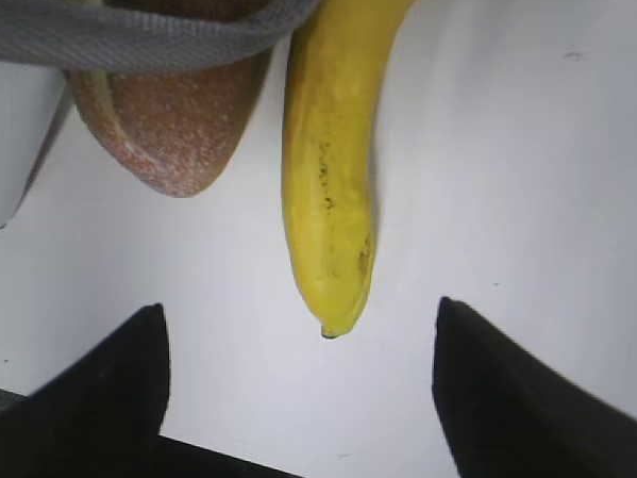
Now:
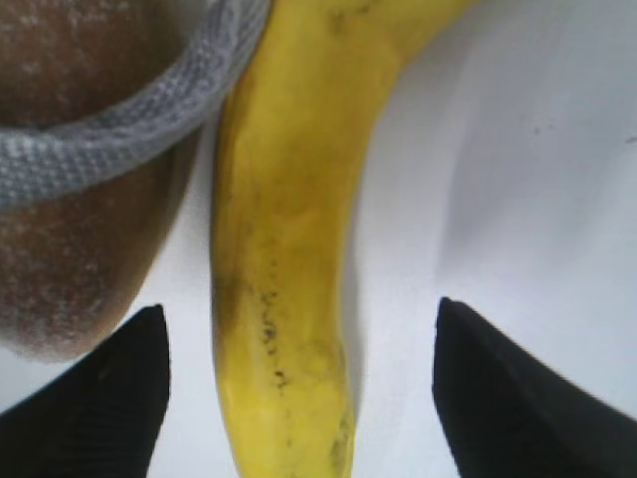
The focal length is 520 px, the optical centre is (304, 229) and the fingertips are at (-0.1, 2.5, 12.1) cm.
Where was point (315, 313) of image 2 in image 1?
[353, 160]
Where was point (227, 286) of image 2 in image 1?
[297, 139]
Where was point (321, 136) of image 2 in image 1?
[364, 37]
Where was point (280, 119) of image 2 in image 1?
[337, 28]
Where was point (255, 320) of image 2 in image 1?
[315, 162]
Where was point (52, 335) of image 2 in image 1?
[197, 163]
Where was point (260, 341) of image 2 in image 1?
[317, 175]
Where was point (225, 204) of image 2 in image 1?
[300, 84]
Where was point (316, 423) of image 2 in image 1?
[350, 236]
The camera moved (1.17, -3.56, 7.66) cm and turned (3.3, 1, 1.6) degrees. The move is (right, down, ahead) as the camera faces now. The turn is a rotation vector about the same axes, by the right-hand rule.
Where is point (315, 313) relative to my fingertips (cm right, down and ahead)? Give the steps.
Same point in image 1: (353, 160)
Lens distortion: small
With the camera's turn undone = (353, 160) rotated by (-3.3, -1, -1.6) degrees = (342, 189)
Parallax in y = 189 − 313 = -124 px
Pixels from centre = 189 − 229 = -40 px
Depth = (focal length × move down − pixels from centre × move ahead) / parallax = (520 × (-3.56) − (-40) × 7.66) / (-124) = (-1851.2 − (-306.4)) / (-124) = -1544.8 / (-124) = 12.5 cm
Right of the camera = (x − centre x) × depth / focal length = (315 − 304) × 12.5 / 520 = 0.3 cm
Down from the camera = (y − centre y) × depth / focal length = (313 − 229) × 12.5 / 520 = 2.0 cm
From the fingertips = (right, down, depth) − fingertips = (0.3, 2.0, 12.5) − (-0.1, 2.5, 12.1) = (0.4, -0.5, 0.4) cm
Between the fingers? yes
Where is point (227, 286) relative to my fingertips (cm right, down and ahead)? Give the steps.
Same point in image 1: (297, 139)
Lens distortion: small
With the camera's turn undone = (297, 139) rotated by (-3.3, -1, -1.6) degrees = (286, 170)
Parallax in y = 170 − 286 = -116 px
Pixels from centre = 170 − 229 = -59 px
Depth = (focal length × move down − pixels from centre × move ahead) / parallax = (520 × (-3.56) − (-59) × 7.66) / (-116) = (-1851.2 − (-451.94)) / (-116) = -1399.26 / (-116) = 12.1 cm
Right of the camera = (x − centre x) × depth / focal length = (227 − 304) × 12.1 / 520 = -1.8 cm
Down from the camera = (y − centre y) × depth / focal length = (286 − 229) × 12.1 / 520 = 1.3 cm
From the fingertips = (right, down, depth) − fingertips = (-1.8, 1.3, 12.1) − (-0.1, 2.5, 12.1) = (-1.7, -1.2, 0.0) cm
Between the fingers? maybe
